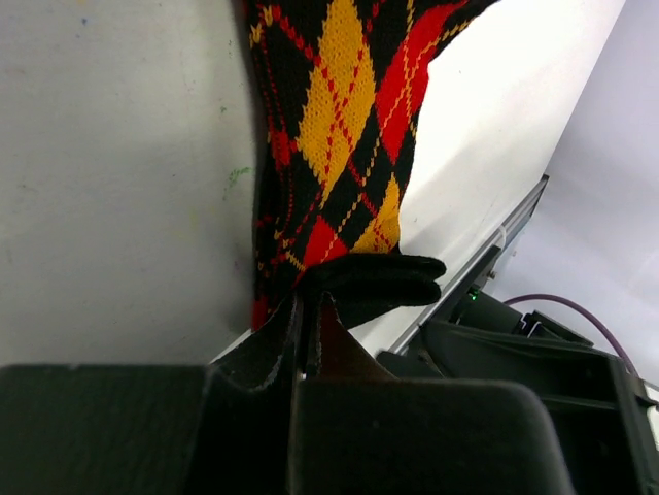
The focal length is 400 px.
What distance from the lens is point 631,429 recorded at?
15.9 cm

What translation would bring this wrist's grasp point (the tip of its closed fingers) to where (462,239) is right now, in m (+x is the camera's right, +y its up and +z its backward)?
(0.124, 0.027, -0.203)

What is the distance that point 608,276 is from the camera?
61.2cm

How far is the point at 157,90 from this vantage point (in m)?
0.078

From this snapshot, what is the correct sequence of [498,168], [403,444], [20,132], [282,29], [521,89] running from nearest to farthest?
[403,444], [20,132], [282,29], [521,89], [498,168]

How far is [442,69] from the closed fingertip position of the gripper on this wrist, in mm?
109

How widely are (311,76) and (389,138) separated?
49 millimetres

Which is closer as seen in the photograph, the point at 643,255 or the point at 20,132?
the point at 20,132

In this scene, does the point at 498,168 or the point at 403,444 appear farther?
the point at 498,168

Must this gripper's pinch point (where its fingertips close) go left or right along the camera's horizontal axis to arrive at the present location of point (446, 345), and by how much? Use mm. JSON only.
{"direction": "right", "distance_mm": 56}

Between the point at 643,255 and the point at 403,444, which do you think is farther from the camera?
the point at 643,255

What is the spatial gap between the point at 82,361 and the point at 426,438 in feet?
0.303

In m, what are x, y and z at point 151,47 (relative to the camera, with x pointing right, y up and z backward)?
(-0.032, 0.037, -0.073)

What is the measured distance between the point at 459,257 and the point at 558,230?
351 millimetres

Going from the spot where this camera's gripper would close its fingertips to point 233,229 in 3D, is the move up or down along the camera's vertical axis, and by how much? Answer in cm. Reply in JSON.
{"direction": "up", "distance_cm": 2.4}

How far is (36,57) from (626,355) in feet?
2.723

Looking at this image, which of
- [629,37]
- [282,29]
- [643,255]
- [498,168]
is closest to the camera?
[282,29]

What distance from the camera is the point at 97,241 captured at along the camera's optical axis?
0.083m

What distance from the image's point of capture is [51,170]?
0.070 meters

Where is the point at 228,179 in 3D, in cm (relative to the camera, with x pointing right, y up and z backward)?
(-2.6, 1.8, -10.4)

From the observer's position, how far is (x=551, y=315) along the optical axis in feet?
2.322

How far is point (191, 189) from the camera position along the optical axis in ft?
0.314

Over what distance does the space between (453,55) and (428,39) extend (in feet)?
0.163

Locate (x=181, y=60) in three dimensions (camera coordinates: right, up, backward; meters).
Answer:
(-0.029, 0.037, -0.079)

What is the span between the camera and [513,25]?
0.673 ft

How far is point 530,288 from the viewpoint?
2.338 ft

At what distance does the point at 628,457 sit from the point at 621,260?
544 mm
